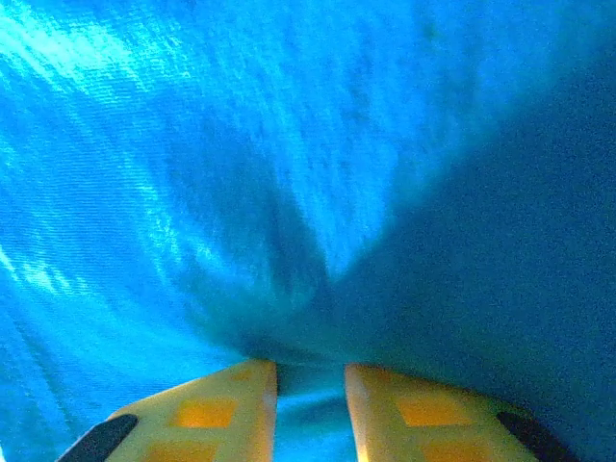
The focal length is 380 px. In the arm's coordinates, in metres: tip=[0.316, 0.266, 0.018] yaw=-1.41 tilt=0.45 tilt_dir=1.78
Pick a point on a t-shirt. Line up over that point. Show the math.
T-shirt: pixel (241, 173)
Where the gripper would land: (315, 374)
Error right in the image ≈ -0.011 m
Error up in the image ≈ 0.052 m
Image right, in the arm's axes = (cos(yaw), sin(yaw)) = (cos(-1.41), sin(-1.41)) = (0.160, -0.987)
Image up, in the arm's axes = (-sin(yaw), cos(yaw)) = (0.987, 0.160)
Move = error right × image right + error up × image up = -0.011 × (0.160, -0.987) + 0.052 × (0.987, 0.160) = (0.050, 0.019) m
New position = tip + move = (0.316, 0.266) + (0.050, 0.019) = (0.366, 0.285) m
Distance to move = √(0.050² + 0.019²) = 0.053 m
Lined up to begin with (within 0.02 m)? 0.053 ≥ 0.02, so no
